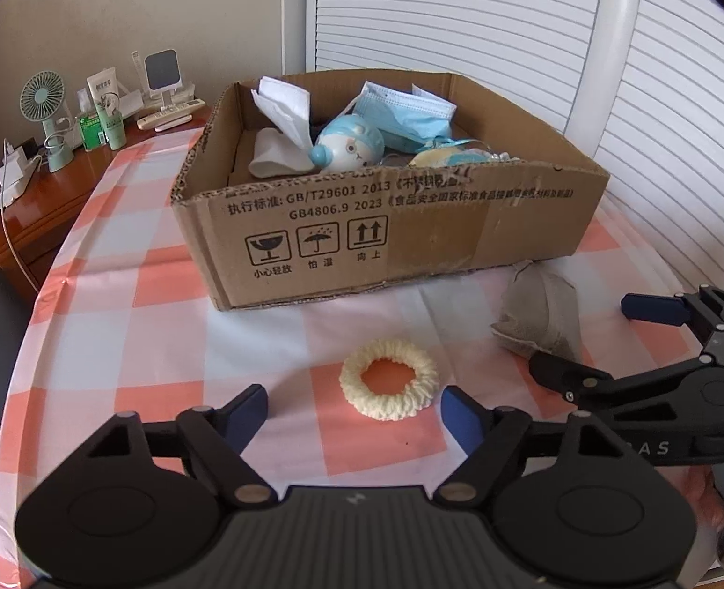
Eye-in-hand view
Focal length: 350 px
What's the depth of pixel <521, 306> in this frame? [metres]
0.180 metres.
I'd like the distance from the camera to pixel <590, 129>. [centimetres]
34.4 centimetres.
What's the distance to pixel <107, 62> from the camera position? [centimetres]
51.5 centimetres.
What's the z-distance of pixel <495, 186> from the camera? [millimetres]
166 millimetres.
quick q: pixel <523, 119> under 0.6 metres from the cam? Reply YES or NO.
YES.
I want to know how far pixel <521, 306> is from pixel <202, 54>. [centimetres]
93.8 centimetres.
